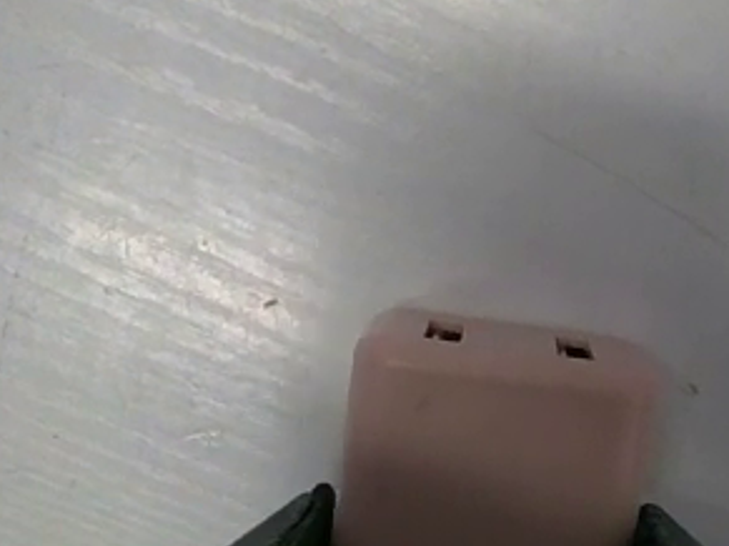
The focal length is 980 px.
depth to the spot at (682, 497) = 147 millimetres
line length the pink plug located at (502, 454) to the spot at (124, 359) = 63 millimetres
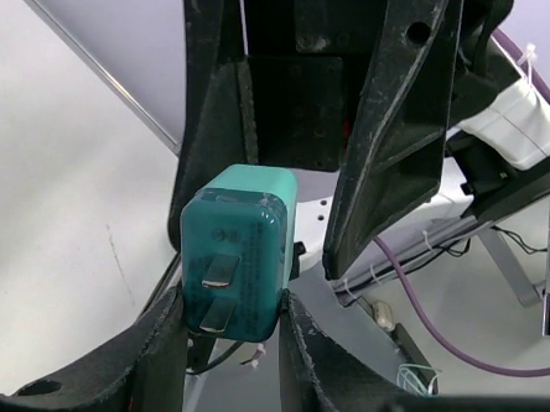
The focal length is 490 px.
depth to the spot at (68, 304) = 439 millimetres
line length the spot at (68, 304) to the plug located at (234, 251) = 371 millimetres
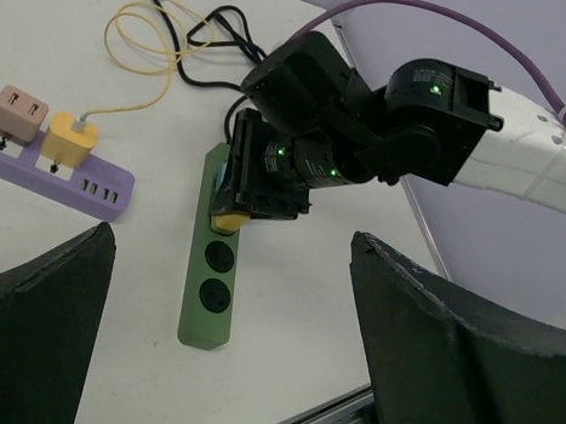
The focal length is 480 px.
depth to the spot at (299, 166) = 400 millimetres
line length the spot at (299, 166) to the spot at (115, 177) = 201 millimetres
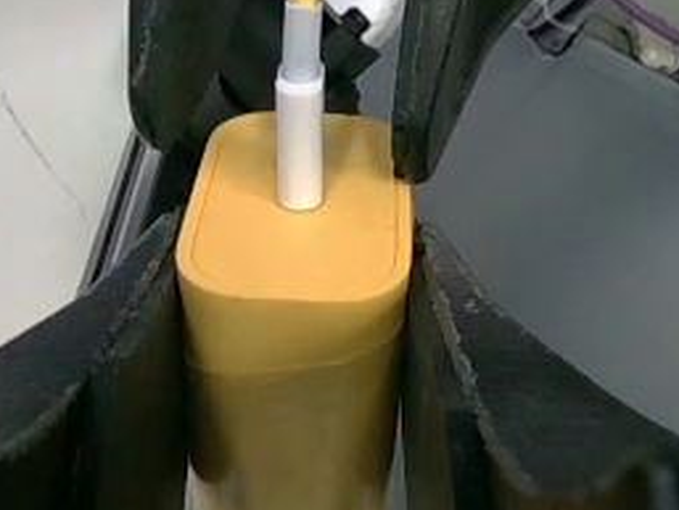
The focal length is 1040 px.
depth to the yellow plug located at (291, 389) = 123 millimetres
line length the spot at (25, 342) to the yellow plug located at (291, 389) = 35 millimetres
